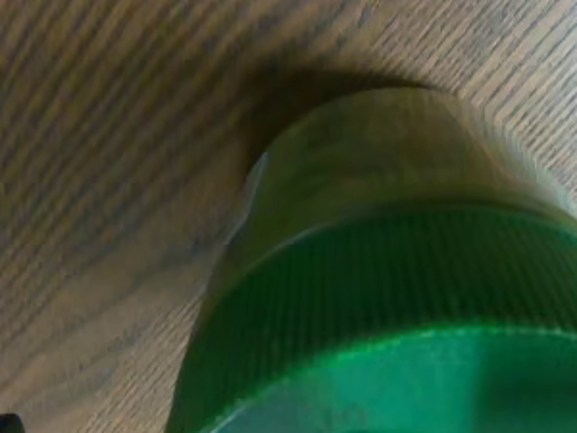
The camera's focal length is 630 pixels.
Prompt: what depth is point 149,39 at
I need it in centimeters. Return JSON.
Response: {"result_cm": 12.4}

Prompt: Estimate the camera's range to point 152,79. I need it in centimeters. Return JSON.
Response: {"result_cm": 12.7}

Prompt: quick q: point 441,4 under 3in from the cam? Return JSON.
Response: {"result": false}

